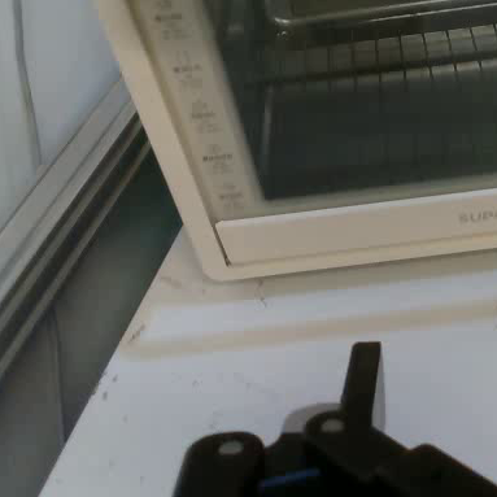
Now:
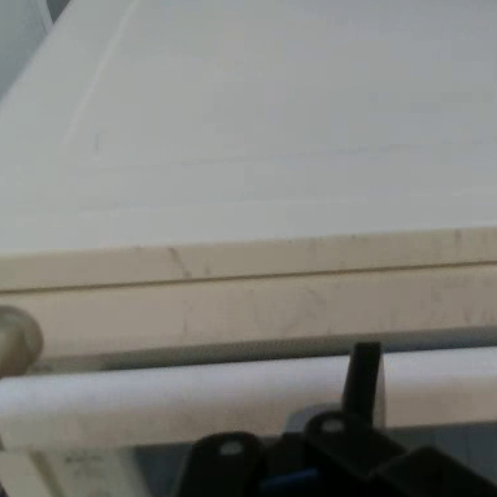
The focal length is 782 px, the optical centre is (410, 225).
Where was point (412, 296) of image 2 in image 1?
out of view
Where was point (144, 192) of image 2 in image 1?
out of view
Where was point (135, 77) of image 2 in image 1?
out of view
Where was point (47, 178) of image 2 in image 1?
out of view
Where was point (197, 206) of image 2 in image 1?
out of view
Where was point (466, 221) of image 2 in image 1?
out of view
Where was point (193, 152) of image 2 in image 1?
out of view
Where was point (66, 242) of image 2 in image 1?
out of view
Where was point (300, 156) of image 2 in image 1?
out of view
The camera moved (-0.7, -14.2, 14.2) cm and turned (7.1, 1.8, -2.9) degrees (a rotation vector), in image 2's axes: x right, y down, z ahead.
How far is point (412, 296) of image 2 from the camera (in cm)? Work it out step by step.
In image 1: out of view, so can't triangulate
Estimated depth ~ 28.7 cm
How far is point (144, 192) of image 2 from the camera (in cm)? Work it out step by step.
In image 1: out of view, so can't triangulate
Estimated depth ~ 29.6 cm
